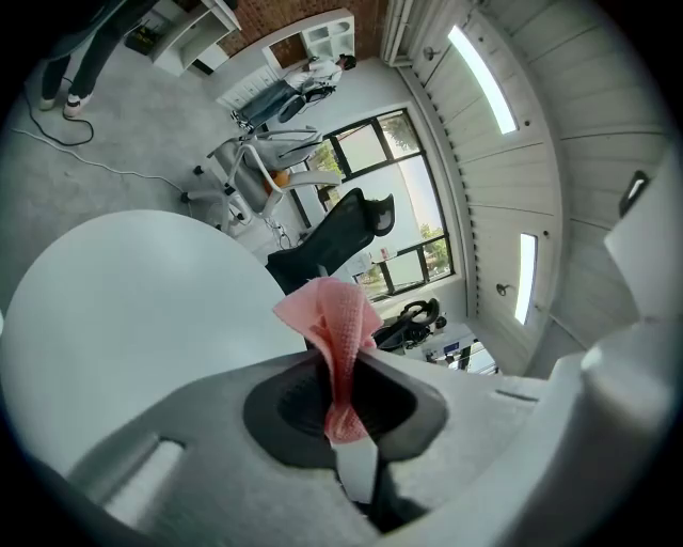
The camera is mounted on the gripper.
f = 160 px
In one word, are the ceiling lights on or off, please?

On

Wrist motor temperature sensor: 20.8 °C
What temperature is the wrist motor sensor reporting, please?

The wrist motor sensor is reporting 20.8 °C.

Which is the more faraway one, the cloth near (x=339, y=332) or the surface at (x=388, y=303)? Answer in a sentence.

Given the cloth near (x=339, y=332) and the surface at (x=388, y=303), the farther one from the lens is the surface at (x=388, y=303).

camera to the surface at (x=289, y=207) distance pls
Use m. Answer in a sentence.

From the look of it, the surface at (x=289, y=207) is 2.48 m from the camera.

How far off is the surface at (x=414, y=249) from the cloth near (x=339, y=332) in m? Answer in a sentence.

From the cloth near (x=339, y=332) to the surface at (x=414, y=249) it is 3.42 m.

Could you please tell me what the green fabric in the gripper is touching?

The fabric there is pink, not green.

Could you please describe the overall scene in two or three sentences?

This is a wide, fisheye view of a bright indoor room with office chairs, large dark-framed windows and long ceiling lights. In the foreground, a gripper holds a piece of pink fabric beside a smooth white rounded surface. Two people are partly visible in the background.

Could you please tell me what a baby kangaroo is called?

A joey.

